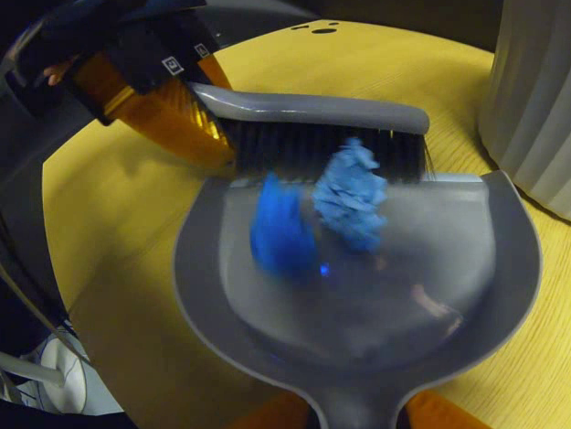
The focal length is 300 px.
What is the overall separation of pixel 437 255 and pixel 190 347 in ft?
0.537

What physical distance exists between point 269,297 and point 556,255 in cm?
18.8

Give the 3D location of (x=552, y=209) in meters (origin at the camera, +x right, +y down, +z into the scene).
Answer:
(0.180, -0.012, 0.140)

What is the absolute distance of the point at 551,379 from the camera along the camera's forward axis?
8.2cm

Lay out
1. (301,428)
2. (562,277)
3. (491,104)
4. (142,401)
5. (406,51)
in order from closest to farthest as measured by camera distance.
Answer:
1. (301,428)
2. (562,277)
3. (142,401)
4. (491,104)
5. (406,51)

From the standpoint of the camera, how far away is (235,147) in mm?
177

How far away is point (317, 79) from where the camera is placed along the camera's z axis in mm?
331

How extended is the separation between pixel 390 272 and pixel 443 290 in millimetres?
33

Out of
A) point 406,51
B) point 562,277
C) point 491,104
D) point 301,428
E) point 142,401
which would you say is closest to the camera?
point 301,428

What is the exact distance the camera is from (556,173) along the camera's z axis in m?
0.123

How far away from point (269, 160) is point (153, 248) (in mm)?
121

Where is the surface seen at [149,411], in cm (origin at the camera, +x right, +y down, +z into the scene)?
(-10.1, 13.5, 13.5)

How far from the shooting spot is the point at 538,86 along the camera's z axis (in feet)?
0.351

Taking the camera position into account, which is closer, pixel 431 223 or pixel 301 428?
pixel 301 428

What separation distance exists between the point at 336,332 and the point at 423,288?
0.184ft

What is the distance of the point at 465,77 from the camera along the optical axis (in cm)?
28.9

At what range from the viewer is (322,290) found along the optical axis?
0.158m

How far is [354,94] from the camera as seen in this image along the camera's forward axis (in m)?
0.288

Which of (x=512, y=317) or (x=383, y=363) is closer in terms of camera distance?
(x=512, y=317)

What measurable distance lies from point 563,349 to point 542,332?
0.068 feet

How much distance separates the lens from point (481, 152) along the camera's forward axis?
0.199m

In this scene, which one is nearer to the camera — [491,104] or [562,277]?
[562,277]

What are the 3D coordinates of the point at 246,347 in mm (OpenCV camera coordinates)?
(-24, 77, 138)
